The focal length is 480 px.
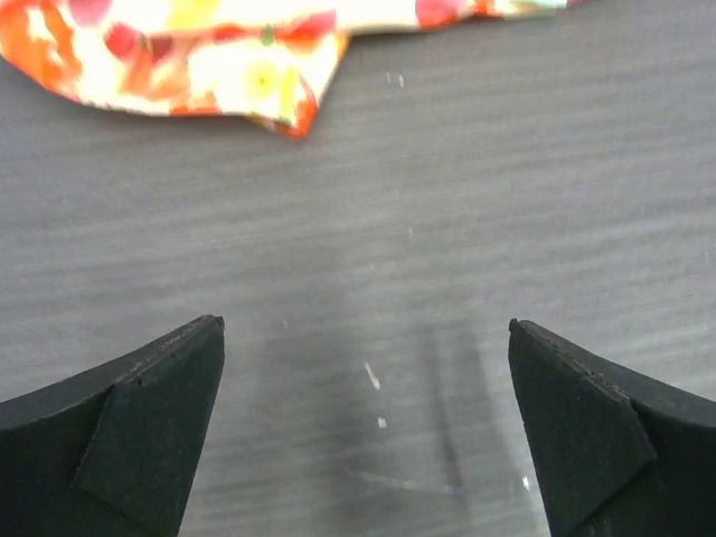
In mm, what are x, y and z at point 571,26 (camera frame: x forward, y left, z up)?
(252, -113, 129)

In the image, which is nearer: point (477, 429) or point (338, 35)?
point (477, 429)

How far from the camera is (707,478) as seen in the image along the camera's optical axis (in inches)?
2.37

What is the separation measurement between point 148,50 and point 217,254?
0.307 feet

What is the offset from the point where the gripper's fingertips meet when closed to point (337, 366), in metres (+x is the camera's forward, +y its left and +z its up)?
(0.038, 0.011, -0.019)

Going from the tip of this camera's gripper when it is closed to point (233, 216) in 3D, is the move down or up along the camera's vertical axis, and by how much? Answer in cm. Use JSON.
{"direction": "up", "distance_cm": 4.2}

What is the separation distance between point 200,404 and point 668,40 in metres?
0.284

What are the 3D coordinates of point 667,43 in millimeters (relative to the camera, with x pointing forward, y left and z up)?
(247, -163, 119)

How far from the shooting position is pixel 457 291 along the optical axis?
0.197m

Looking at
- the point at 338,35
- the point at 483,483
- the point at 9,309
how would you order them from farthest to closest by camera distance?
the point at 338,35 > the point at 9,309 > the point at 483,483

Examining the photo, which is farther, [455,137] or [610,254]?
[455,137]

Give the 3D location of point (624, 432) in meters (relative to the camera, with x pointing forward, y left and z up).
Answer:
(0.080, -0.046, -0.028)

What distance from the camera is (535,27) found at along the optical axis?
0.251 meters

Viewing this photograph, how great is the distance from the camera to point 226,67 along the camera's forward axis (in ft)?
0.696

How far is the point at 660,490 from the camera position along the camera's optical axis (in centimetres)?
7.0

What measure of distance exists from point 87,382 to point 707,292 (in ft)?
0.727

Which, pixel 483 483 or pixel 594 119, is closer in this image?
pixel 483 483

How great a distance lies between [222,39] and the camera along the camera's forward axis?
0.696 feet

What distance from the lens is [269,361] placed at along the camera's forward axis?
0.189 meters

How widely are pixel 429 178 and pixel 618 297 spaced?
94 millimetres

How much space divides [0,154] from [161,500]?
0.665 feet

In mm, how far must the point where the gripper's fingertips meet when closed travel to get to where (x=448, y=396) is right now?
54

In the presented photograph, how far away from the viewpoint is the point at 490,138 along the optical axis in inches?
8.89

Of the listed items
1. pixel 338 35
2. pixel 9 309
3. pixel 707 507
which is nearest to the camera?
pixel 707 507

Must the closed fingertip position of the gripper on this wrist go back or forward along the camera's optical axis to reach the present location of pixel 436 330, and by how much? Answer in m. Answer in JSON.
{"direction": "forward", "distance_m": 0.042}

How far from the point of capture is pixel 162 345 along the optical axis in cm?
12.3

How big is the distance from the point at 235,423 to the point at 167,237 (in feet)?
0.279
